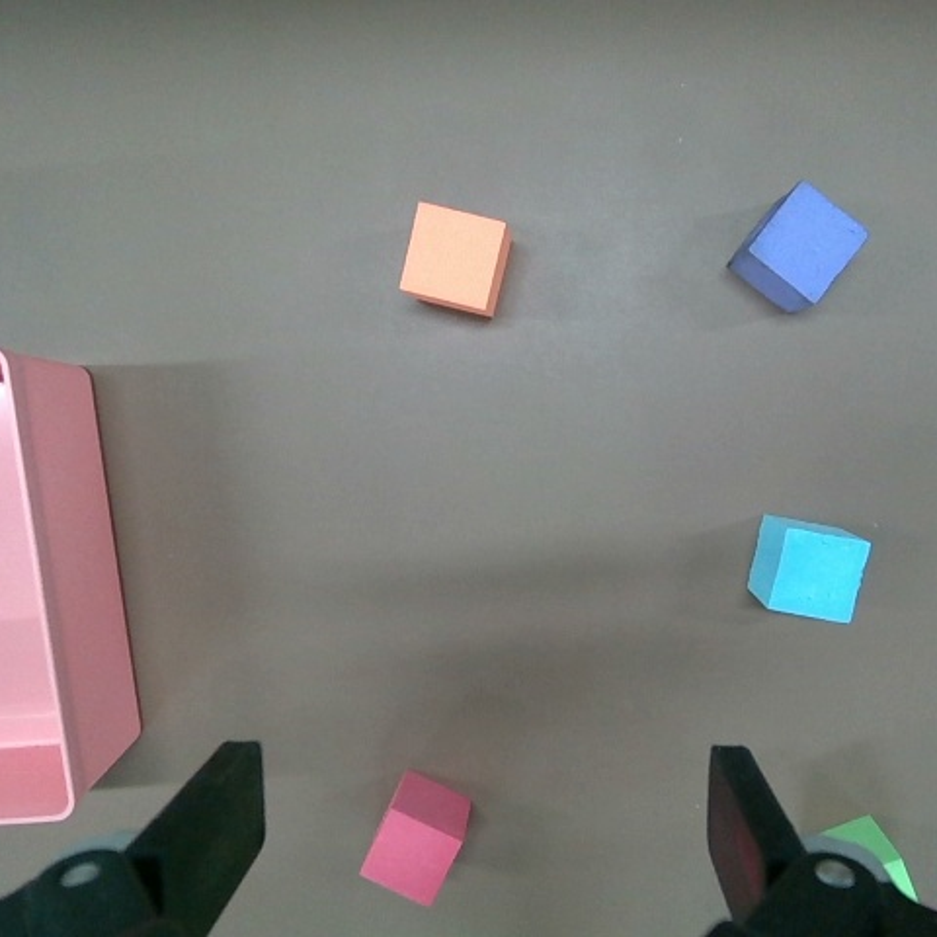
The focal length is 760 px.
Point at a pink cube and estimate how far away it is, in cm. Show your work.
Pixel: (416, 848)
Edge pixels: (383, 822), (456, 856)
Span in pixels = √((456 - 383)² + (856 - 822)²) = 81 px
Actual span ≈ 5.8 cm
Distance = focal length × actual span / span in pixels = 760 × 5.8 / 81 = 54.4 cm
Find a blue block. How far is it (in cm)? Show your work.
Pixel: (801, 244)
Edge pixels: (763, 294), (833, 205)
Span in pixels = √((833 - 763)² + (294 - 205)²) = 113 px
Actual span ≈ 7.2 cm
Distance = focal length × actual span / span in pixels = 760 × 7.2 / 113 = 48.4 cm
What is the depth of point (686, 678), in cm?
59.1
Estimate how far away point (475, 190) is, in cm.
55.4
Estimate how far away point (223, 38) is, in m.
0.545
